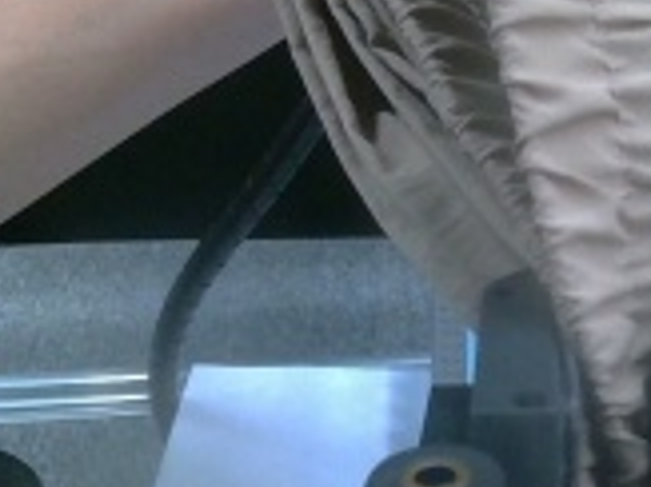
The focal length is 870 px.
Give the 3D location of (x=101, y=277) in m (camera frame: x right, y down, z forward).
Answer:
(-0.361, 0.060, 1.588)

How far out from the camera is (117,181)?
137.2cm

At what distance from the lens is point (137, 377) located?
4.536 feet

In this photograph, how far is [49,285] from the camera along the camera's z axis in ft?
5.190

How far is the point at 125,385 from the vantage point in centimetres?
136.9

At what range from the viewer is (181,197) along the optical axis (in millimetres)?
1383

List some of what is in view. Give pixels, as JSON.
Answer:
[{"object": "cloth", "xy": [629, 113]}]

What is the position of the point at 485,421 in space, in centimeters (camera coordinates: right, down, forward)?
(1.4, 1.6, 7.4)

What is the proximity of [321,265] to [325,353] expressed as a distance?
220 mm

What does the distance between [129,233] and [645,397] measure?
1.389 metres

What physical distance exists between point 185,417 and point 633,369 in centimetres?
30.1

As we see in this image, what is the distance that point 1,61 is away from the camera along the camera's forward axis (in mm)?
244

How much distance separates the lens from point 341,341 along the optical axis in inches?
53.92

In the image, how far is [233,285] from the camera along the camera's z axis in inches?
59.27
